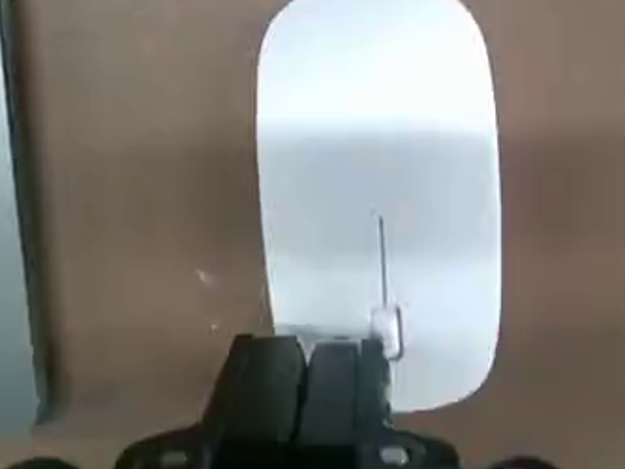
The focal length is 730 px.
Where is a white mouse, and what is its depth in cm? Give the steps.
Pixel: (376, 96)
Edge pixels: (259, 196), (500, 196)
Span in the image = 500 - 259 = 241 px
True span: about 5.9 cm
Depth = focal length * true span / span in the image = 730 * 5.9 / 241 = 17.9 cm
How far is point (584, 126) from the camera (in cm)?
19.0
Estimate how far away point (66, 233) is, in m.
0.195
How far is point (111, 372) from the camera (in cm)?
19.9
